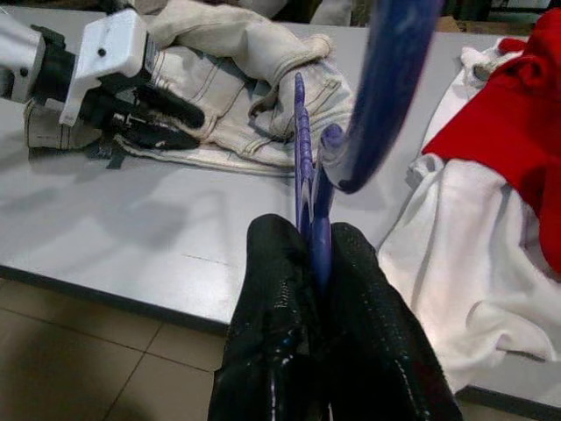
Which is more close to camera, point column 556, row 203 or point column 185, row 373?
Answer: point column 556, row 203
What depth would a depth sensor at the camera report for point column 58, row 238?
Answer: 26.1 cm
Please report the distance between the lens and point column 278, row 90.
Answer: 31.1 cm
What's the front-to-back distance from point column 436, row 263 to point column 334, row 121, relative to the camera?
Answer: 7.7 cm
